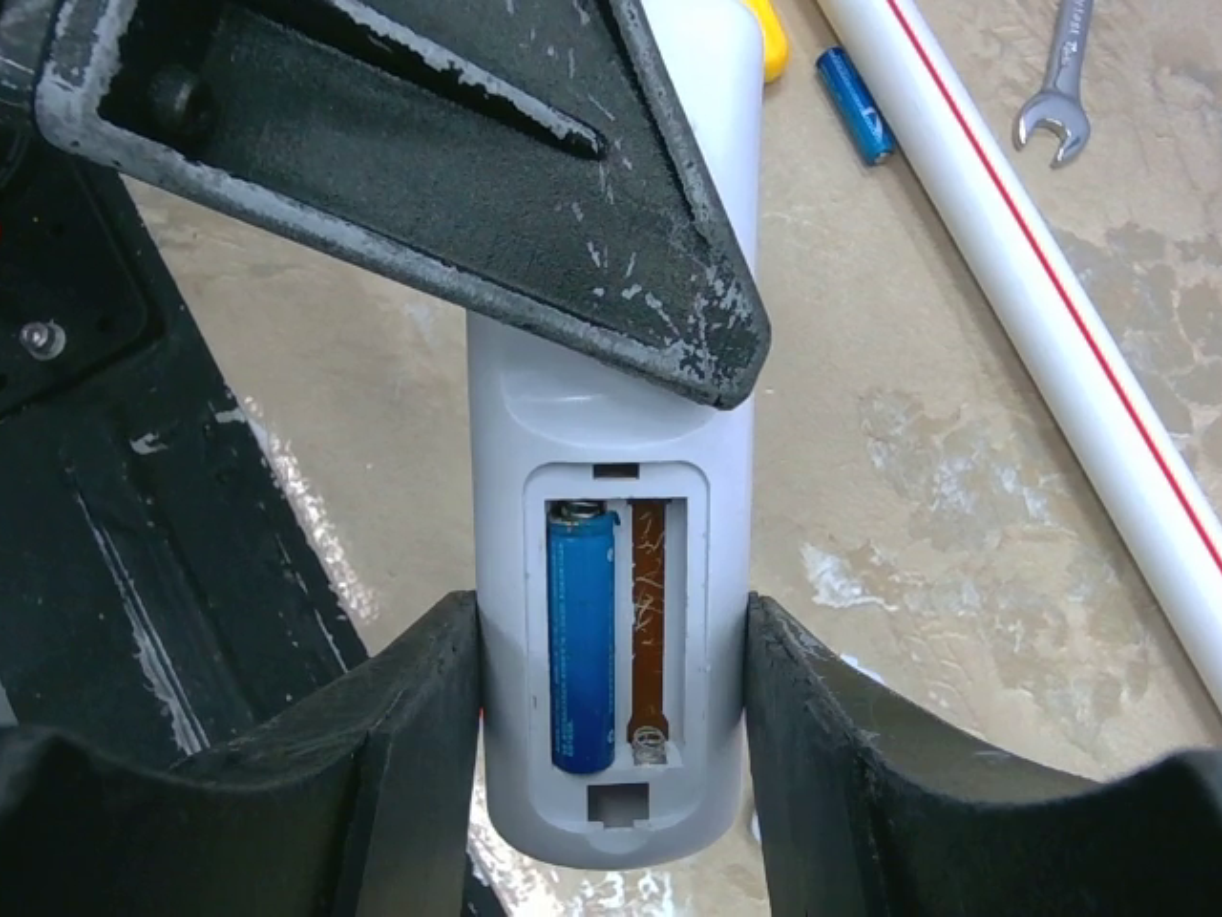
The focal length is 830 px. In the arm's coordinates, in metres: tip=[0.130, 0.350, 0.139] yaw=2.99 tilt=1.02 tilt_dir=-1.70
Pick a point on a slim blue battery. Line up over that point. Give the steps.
Slim blue battery: pixel (581, 524)
Where the gripper would land: (617, 616)
Error right in the picture ≈ -0.004 m
Error up in the picture ≈ 0.013 m
Picture right, in the arm's axes = (cos(yaw), sin(yaw)) = (cos(2.99), sin(2.99)) = (-0.989, 0.151)
Picture up, in the arm's axes = (-sin(yaw), cos(yaw)) = (-0.151, -0.989)
Move = error right × picture right + error up × picture up = -0.004 × (-0.989, 0.151) + 0.013 × (-0.151, -0.989) = (0.002, -0.013) m
Goal = tip + move = (0.130, 0.350) + (0.002, -0.013) = (0.132, 0.337) m
Distance to move = √(0.002² + (-0.013)²) = 0.013 m
Lined up before moving (within 0.02 m)? 0.013 < 0.02, so yes
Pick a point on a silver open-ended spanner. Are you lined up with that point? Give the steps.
Silver open-ended spanner: pixel (1054, 113)
Where the gripper would land: (617, 616)
Error right in the picture ≈ 0.146 m
Error up in the picture ≈ 0.174 m
Picture right, in the arm's axes = (cos(yaw), sin(yaw)) = (cos(2.99), sin(2.99)) = (-0.989, 0.151)
Picture up, in the arm's axes = (-sin(yaw), cos(yaw)) = (-0.151, -0.989)
Move = error right × picture right + error up × picture up = 0.146 × (-0.989, 0.151) + 0.174 × (-0.151, -0.989) = (-0.171, -0.150) m
Goal = tip + move = (0.130, 0.350) + (-0.171, -0.150) = (-0.041, 0.200) m
Distance to move = √((-0.171)² + (-0.150)²) = 0.227 m
Lined up (within 0.02 m)? 0.227 ≥ 0.02, so no
